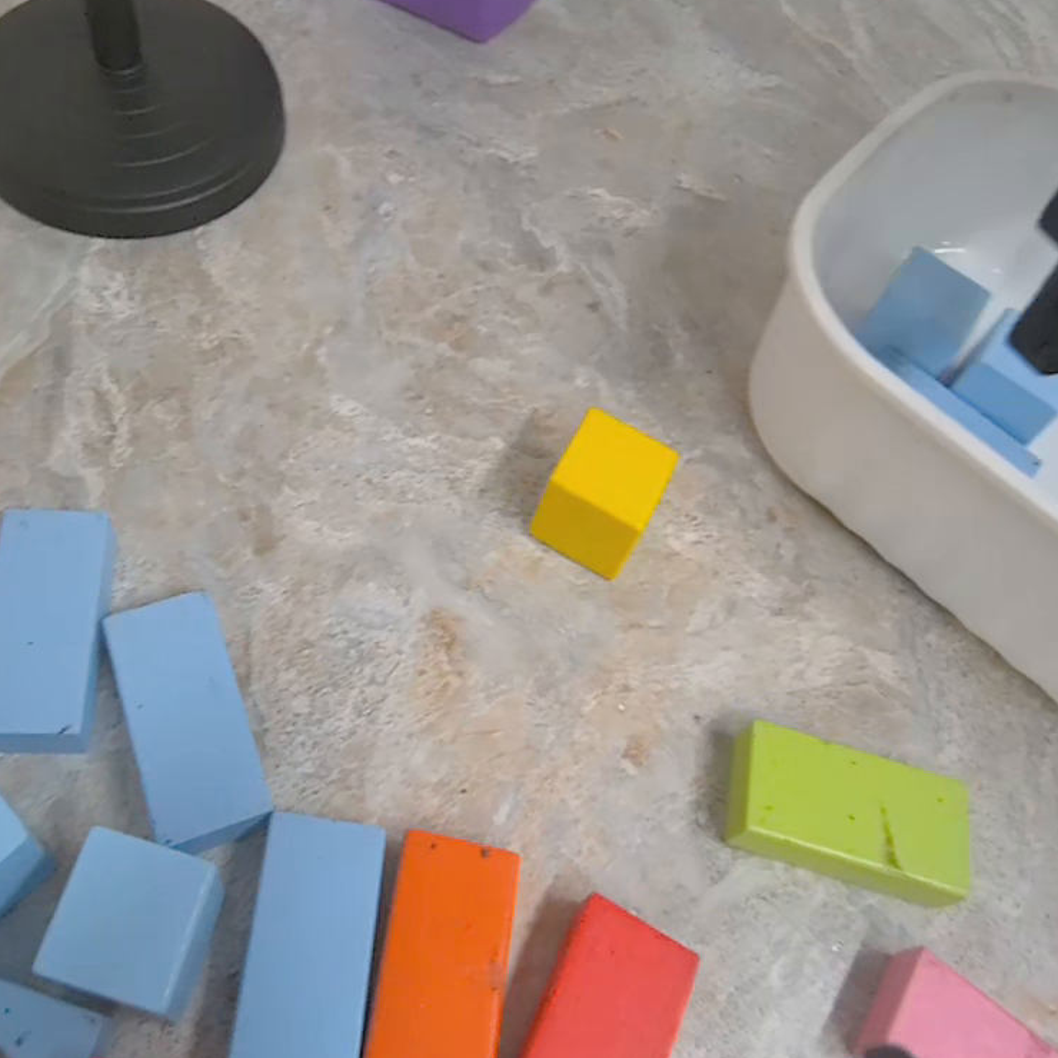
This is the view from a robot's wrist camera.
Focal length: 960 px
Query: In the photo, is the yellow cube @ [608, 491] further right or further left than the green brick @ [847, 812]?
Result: left
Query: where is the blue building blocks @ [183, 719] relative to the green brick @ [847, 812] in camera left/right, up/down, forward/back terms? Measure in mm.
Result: left by 165 mm; up by 24 mm; back by 9 mm
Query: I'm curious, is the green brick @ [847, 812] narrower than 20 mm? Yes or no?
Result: no
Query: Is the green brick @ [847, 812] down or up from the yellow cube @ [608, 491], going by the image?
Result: down
